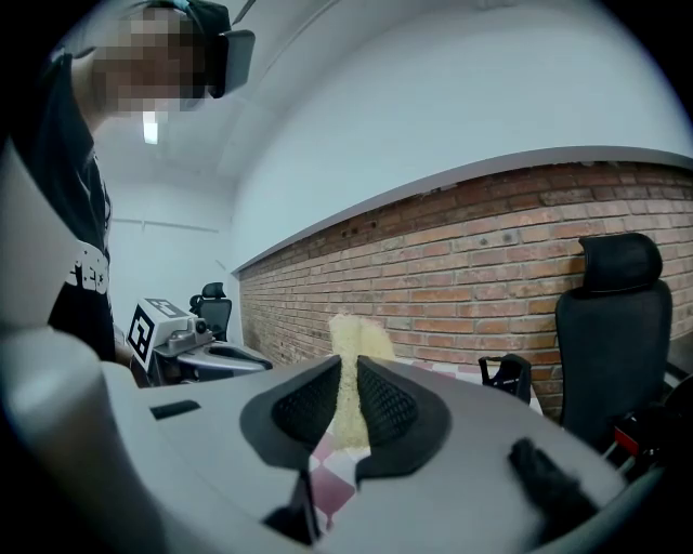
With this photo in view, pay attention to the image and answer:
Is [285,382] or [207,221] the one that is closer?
[285,382]

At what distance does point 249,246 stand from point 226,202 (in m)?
1.710

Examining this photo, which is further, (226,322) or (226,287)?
(226,287)

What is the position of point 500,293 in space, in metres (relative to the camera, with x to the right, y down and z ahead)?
(0.519, 0.056, 0.438)

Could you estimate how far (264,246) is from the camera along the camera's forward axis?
1325mm

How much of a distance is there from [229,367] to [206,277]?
114.92 inches

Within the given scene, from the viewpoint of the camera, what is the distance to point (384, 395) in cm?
7.3

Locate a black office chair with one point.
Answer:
(612, 325)

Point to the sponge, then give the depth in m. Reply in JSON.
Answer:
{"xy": [349, 347], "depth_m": 0.112}

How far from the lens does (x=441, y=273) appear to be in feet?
1.902

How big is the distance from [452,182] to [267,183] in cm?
161.0

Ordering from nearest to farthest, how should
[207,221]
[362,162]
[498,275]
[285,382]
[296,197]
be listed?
[285,382], [498,275], [362,162], [296,197], [207,221]

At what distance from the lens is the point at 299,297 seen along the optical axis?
1198mm

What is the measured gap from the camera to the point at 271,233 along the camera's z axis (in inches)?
49.03

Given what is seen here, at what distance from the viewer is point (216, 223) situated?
2275 mm

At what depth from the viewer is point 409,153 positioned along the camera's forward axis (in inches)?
20.33

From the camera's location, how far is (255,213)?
1583mm

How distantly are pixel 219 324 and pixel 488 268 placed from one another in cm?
221.5

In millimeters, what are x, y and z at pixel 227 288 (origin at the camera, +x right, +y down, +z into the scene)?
(-2018, 180, 2323)
